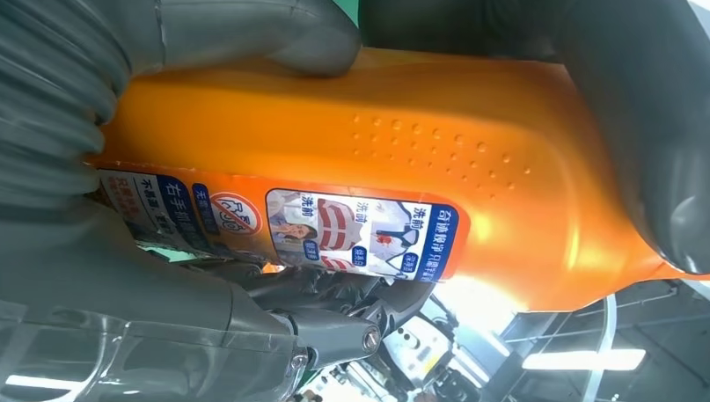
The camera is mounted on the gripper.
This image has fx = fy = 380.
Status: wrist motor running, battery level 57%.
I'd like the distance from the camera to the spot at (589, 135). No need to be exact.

0.09 m

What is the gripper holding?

It is holding an orange plastic bottle with a printed label.

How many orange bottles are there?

Just one.

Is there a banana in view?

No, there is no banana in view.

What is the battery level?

57%

